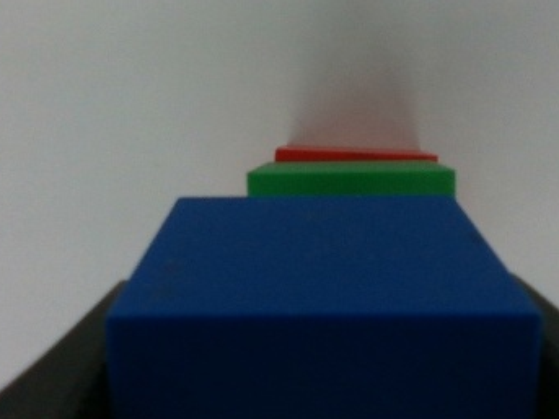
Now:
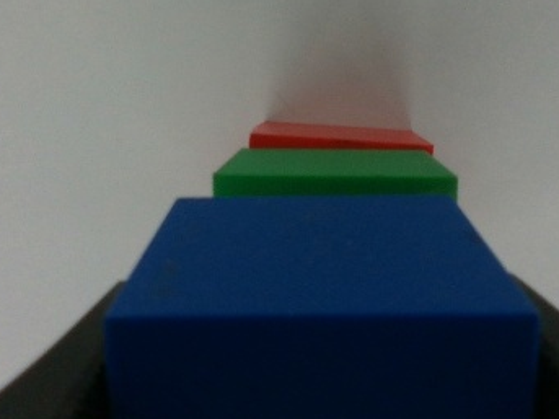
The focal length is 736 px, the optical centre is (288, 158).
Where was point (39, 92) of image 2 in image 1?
[81, 121]
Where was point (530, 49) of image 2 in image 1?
[524, 74]
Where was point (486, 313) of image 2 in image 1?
on the gripper
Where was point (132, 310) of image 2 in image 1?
on the gripper
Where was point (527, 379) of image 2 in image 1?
on the gripper
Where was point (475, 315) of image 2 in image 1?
on the gripper
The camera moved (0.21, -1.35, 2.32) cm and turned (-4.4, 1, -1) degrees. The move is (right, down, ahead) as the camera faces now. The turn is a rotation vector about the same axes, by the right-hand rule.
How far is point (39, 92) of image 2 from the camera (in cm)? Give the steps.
Same point in image 1: (81, 121)
Lens distortion: small
With the camera's turn undone = (81, 121) rotated by (4.4, -1, 1) degrees = (67, 60)
Parallax in y = 60 - 92 = -32 px
Pixels from centre = 60 - 158 = -98 px
Depth = (focal length * move down - pixels from centre * move ahead) / parallax = (736 * (-1.35) - (-98) * 2.32) / (-32) = (-993.6 - (-227.36)) / (-32) = -766.24 / (-32) = 23.9 cm
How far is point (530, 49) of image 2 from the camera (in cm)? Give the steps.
Same point in image 1: (524, 74)
Lens distortion: small
With the camera's turn undone = (524, 74) rotated by (4.4, -1, 1) degrees = (514, 21)
Parallax in y = 21 - 49 = -28 px
Pixels from centre = 21 - 158 = -137 px
Depth = (focal length * move down - pixels from centre * move ahead) / parallax = (736 * (-1.35) - (-137) * 2.32) / (-28) = (-993.6 - (-317.84)) / (-28) = -675.76 / (-28) = 24.1 cm
